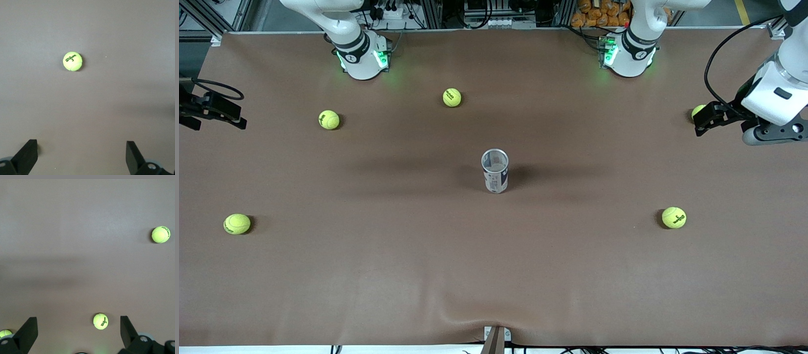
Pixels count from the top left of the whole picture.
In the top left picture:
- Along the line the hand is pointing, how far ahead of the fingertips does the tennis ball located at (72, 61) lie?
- approx. 36.7 cm
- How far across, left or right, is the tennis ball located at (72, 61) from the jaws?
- left 5.4 cm
